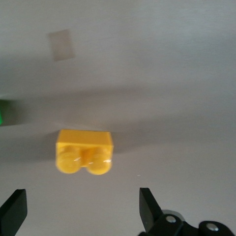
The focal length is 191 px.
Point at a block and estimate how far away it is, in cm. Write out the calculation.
Pixel: (84, 151)
Edges: (55, 151), (112, 153)
Size in the image = √((112 − 55)² + (153 − 151)²) = 57 px
Actual size ≈ 6.4 cm
Depth = focal length × actual size / size in the image = 191 × 6.4 / 57 = 21.4 cm
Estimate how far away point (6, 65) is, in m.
0.211
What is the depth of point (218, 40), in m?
0.215
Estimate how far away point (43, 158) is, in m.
0.255
